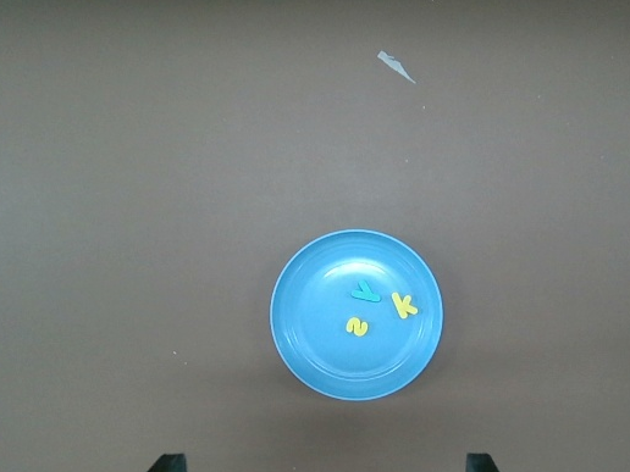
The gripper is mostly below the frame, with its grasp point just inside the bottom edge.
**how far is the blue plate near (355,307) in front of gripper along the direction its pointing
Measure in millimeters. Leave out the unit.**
395

